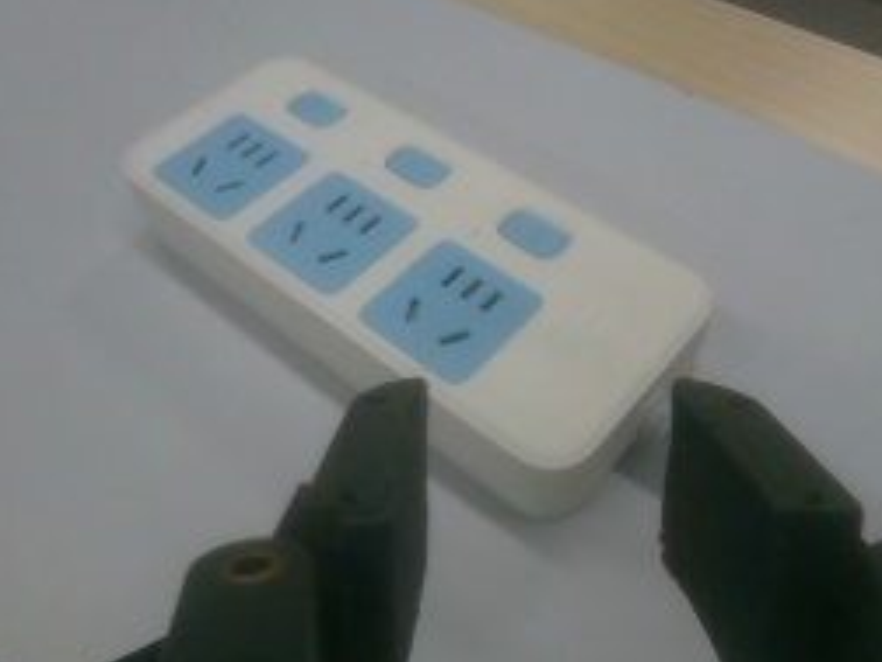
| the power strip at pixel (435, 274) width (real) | 7.4 centimetres |
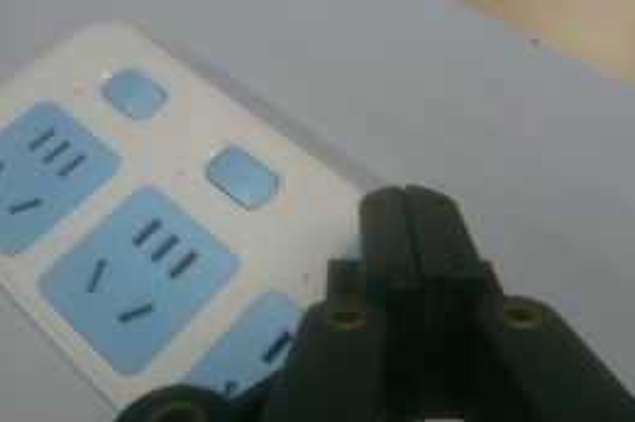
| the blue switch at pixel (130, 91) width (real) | 1.1 centimetres |
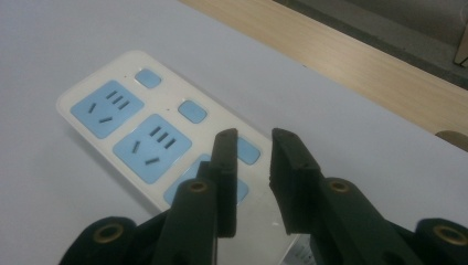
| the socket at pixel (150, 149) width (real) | 3.4 centimetres |
